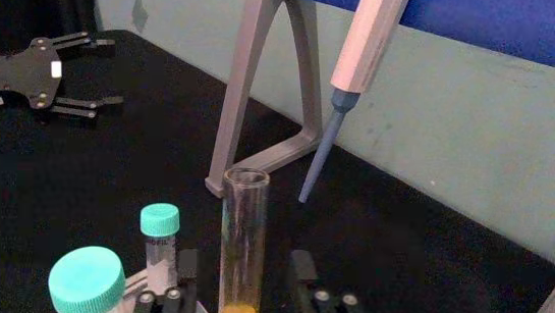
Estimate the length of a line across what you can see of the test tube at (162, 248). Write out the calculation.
Actual size ≈ 1.6 cm
Edges: (146, 248), (175, 248)
Size in pixels = 175 - 146 = 29 px
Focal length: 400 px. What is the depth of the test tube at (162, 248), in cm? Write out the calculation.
Depth = focal length · actual size / size in pixels = 400 · 1.6 / 29 = 22.1 cm
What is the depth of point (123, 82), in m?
0.644
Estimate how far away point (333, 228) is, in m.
0.381
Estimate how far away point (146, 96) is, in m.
0.602
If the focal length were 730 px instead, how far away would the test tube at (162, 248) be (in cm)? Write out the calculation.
Depth = focal length · actual size / size in pixels = 730 · 1.6 / 29 = 40.3 cm
